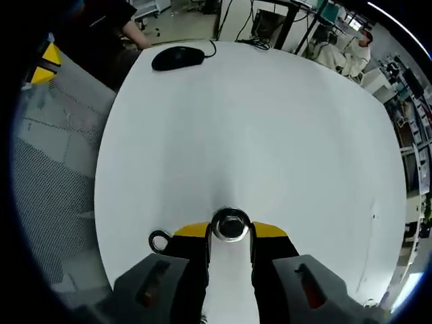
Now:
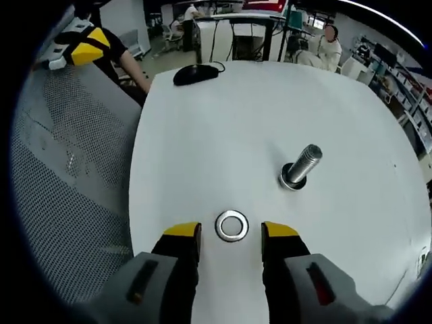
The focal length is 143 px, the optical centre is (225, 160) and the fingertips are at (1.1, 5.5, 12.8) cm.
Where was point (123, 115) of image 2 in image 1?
[96, 102]
